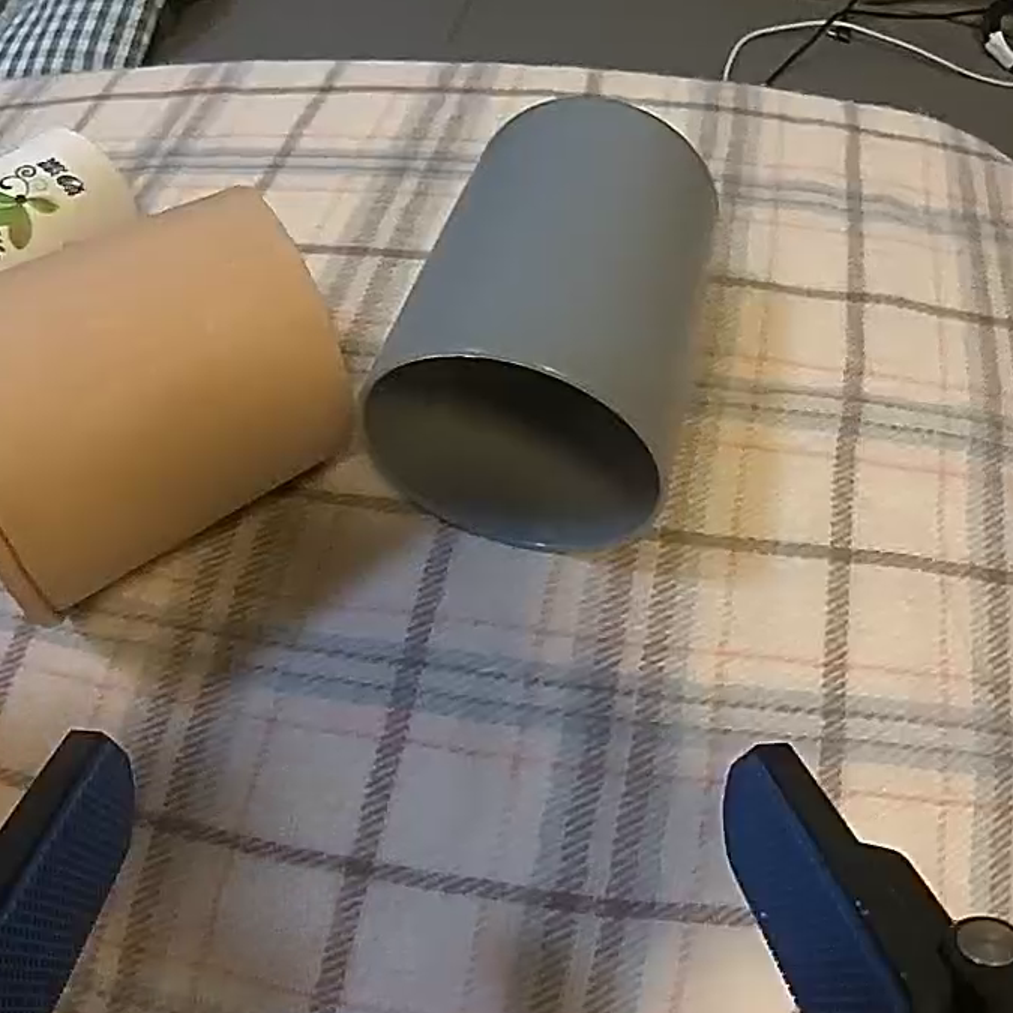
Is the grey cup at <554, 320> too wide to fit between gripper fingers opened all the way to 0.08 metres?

nope

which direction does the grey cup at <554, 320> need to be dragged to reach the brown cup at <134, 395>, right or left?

left

